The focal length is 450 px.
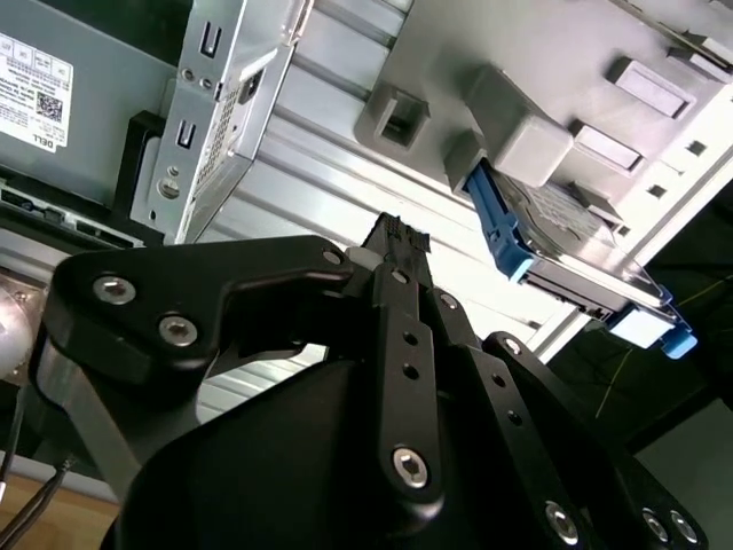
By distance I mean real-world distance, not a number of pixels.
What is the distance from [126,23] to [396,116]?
180 mm

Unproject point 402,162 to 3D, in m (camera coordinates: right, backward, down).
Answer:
(0.030, -0.355, -0.087)

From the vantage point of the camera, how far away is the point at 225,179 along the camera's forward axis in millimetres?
312

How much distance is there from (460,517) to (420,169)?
31.5 cm

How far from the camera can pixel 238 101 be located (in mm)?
281

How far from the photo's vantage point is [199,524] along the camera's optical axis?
52 millimetres

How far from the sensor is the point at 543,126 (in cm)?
19.9

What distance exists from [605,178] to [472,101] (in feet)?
0.41

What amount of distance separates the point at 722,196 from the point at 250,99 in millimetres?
1336

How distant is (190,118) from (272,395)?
14.0 centimetres

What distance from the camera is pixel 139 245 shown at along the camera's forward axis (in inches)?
8.48

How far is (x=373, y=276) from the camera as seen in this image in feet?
0.39

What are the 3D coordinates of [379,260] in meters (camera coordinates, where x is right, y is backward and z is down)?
(0.004, -0.133, -0.004)

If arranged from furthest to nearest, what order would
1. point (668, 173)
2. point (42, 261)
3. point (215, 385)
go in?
1. point (215, 385)
2. point (42, 261)
3. point (668, 173)

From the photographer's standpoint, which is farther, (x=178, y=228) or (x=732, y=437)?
(x=732, y=437)

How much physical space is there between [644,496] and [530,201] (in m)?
0.22

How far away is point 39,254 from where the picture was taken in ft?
1.39

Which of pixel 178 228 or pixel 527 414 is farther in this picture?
pixel 178 228

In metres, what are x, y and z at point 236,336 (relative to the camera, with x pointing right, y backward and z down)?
(-0.027, -0.095, 0.013)

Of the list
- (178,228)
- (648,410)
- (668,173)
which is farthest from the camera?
(648,410)

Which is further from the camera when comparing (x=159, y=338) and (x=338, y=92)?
(x=338, y=92)

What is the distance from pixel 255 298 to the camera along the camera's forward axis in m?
0.10

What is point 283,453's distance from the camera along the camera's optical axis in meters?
0.07
